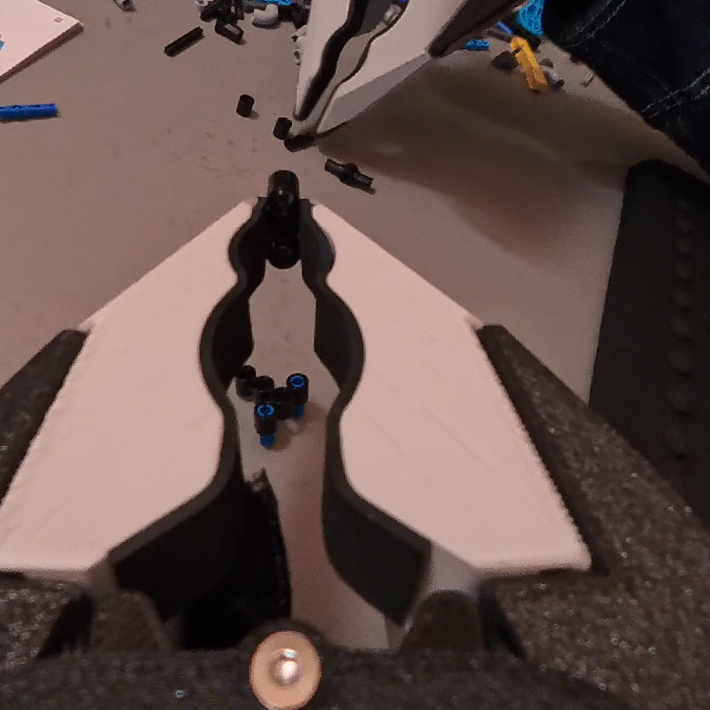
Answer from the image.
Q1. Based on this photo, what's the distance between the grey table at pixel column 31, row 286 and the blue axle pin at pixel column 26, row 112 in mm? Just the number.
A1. 86

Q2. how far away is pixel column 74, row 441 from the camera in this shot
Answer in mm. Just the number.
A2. 76

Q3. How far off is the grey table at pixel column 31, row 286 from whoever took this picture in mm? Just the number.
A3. 203

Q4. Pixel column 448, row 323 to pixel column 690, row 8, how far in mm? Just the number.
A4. 274

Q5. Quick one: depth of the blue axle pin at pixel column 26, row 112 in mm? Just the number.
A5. 234

